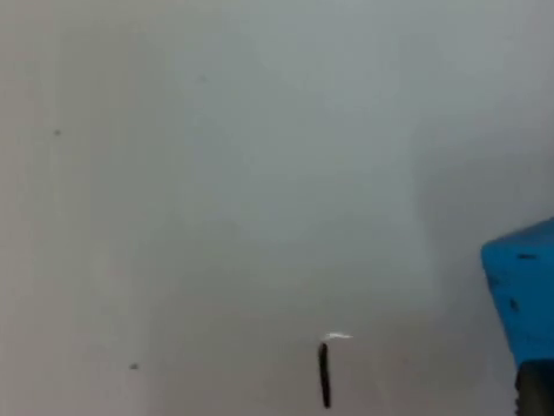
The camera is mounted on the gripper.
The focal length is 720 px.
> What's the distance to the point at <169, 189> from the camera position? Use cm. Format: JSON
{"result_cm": 13.7}
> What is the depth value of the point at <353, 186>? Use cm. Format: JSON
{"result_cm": 14.5}
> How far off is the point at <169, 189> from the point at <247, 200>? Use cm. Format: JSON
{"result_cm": 1.5}
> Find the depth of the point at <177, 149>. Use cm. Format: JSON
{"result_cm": 13.8}
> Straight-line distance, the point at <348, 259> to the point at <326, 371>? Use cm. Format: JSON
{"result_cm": 2.2}
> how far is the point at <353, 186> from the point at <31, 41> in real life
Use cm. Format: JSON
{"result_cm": 6.7}
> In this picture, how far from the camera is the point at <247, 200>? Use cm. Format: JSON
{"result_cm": 14.0}
